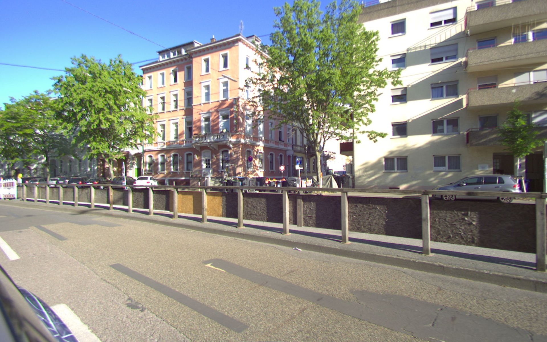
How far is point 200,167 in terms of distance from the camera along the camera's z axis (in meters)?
32.4

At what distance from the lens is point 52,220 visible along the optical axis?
10928mm

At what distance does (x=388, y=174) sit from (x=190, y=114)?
23126 mm

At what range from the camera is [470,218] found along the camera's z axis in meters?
4.41

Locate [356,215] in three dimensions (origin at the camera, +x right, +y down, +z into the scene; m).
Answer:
(1.69, 0.86, 5.49)

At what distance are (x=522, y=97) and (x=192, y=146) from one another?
2999 cm

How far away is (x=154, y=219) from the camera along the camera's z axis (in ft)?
32.7

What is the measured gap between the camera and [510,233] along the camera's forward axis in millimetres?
4113

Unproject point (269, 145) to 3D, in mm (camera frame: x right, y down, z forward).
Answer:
(-9, -2962, 35242)

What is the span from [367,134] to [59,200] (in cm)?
1952

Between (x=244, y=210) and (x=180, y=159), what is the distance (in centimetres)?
2941

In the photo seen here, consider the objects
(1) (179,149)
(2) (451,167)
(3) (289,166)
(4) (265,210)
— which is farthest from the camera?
(3) (289,166)

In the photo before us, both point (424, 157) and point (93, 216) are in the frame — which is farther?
point (424, 157)

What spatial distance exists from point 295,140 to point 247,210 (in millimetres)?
35896

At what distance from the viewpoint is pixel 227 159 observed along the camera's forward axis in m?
27.9

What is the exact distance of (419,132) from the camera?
22694 millimetres

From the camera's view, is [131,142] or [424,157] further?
[131,142]

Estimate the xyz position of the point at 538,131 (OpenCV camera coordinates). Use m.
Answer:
(15.21, -2.12, 16.06)

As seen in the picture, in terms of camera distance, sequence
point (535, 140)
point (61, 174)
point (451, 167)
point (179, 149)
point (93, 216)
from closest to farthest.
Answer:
point (93, 216) → point (535, 140) → point (451, 167) → point (179, 149) → point (61, 174)

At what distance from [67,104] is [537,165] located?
44970mm

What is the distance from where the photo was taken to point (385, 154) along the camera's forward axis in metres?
23.8

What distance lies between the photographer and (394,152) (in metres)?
23.5

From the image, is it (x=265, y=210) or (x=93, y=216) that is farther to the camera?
(x=93, y=216)
